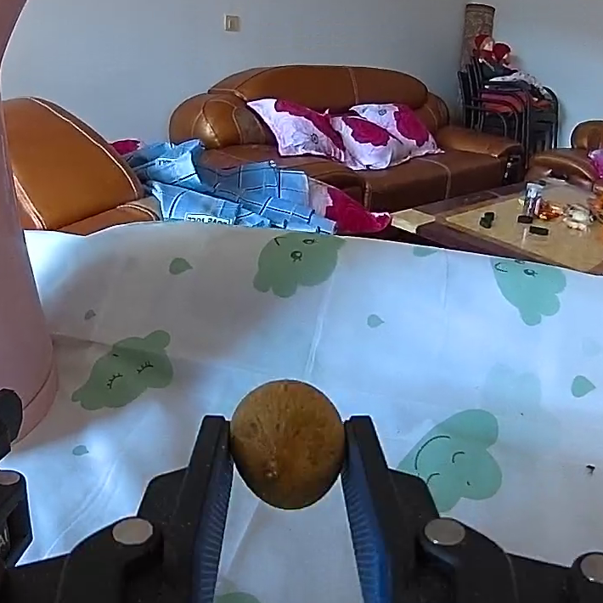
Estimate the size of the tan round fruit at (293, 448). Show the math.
Actual span ≈ 2.7 cm
Edge pixels: (243, 398), (331, 486)
Span in pixels = √((331 − 243)² + (486 − 398)²) = 124 px
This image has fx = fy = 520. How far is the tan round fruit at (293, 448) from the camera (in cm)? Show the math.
Depth = focal length × actual span / span in pixels = 520 × 2.7 / 124 = 11.3 cm
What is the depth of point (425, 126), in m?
3.035
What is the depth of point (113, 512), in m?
0.197
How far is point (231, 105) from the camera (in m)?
2.419
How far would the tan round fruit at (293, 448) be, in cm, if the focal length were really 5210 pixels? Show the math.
Depth = focal length × actual span / span in pixels = 5210 × 2.7 / 124 = 113.4 cm
